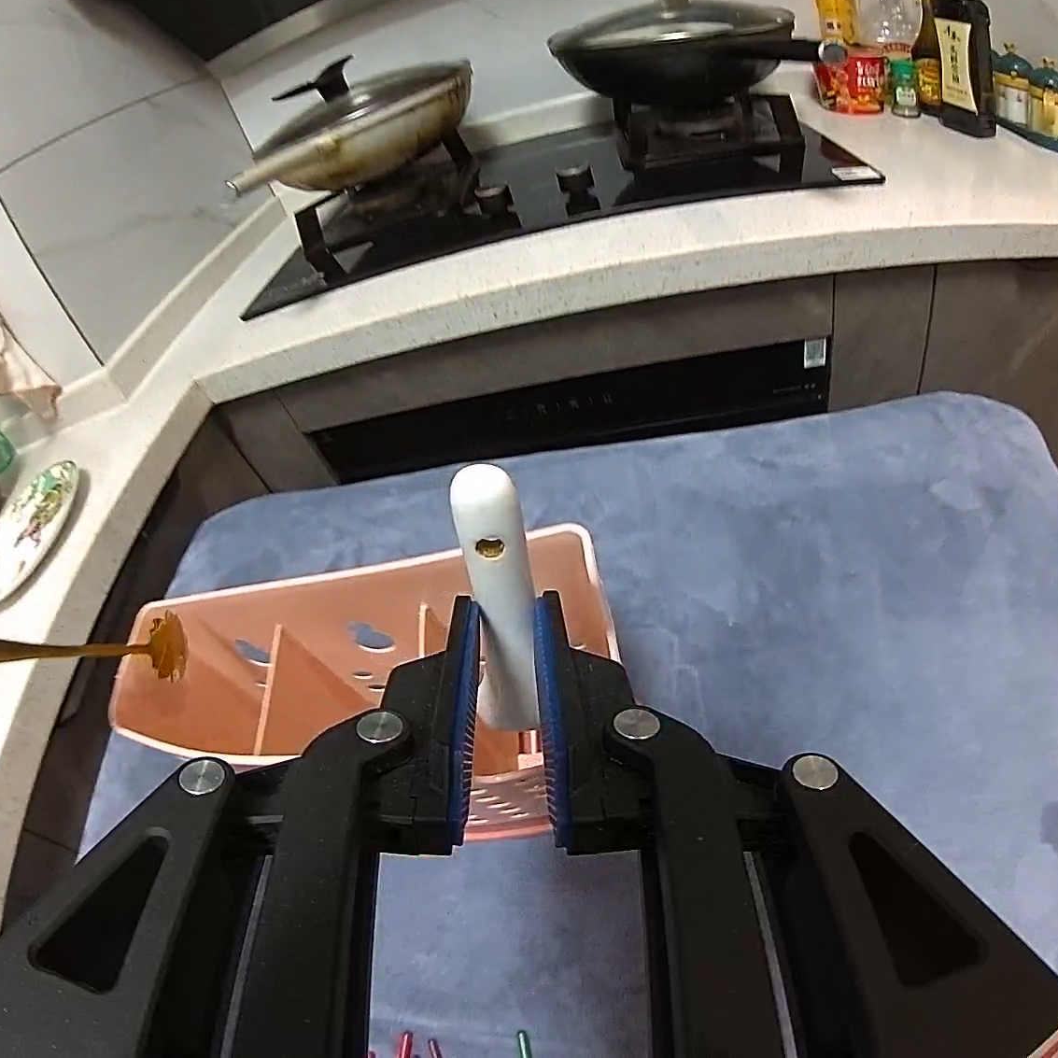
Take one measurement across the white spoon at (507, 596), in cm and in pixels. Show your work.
Physical span ≈ 1.2 cm
Endpoints: (475, 601), (535, 592)
Span in the image = √((535 - 475)² + (601 - 592)²) = 61 px
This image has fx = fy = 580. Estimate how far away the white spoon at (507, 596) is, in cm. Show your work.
Depth = focal length · physical span / span in the image = 580 · 1.2 / 61 = 11.4 cm
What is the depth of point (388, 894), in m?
0.229
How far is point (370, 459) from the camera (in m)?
0.678
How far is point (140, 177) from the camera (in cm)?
64.5
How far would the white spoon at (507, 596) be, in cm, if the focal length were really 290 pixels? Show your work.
Depth = focal length · physical span / span in the image = 290 · 1.2 / 61 = 5.7 cm
